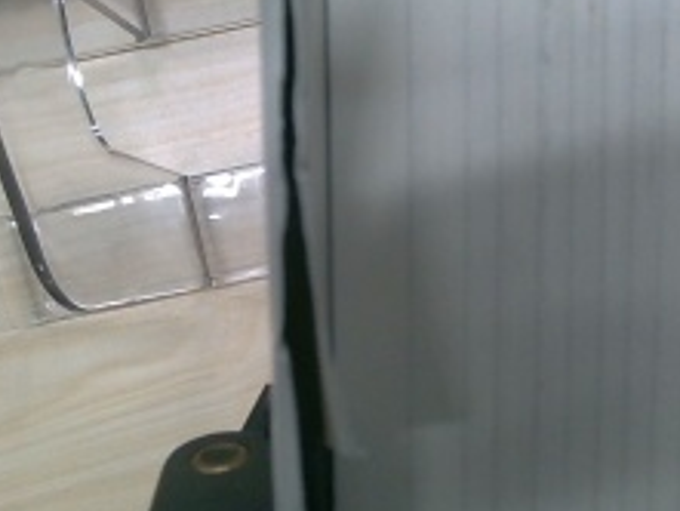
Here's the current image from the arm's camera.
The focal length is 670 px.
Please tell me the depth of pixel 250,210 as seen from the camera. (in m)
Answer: 0.280 m.
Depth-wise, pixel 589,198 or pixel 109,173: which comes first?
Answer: Pixel 589,198.
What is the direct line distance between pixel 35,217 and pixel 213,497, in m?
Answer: 0.244 m.
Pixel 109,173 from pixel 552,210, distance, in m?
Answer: 0.253 m.
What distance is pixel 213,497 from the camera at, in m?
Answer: 0.071 m.
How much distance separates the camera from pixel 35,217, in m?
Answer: 0.287 m.
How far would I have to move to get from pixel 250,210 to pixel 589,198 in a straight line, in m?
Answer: 0.231 m.
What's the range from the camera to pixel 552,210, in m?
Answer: 0.057 m.
